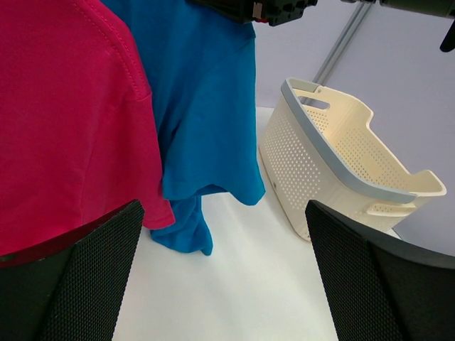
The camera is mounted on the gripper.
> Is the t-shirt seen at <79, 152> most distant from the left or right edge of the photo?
right
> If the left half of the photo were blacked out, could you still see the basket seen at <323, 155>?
yes
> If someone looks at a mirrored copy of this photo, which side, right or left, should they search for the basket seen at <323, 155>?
left
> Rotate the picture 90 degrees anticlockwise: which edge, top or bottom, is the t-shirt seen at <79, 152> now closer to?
bottom
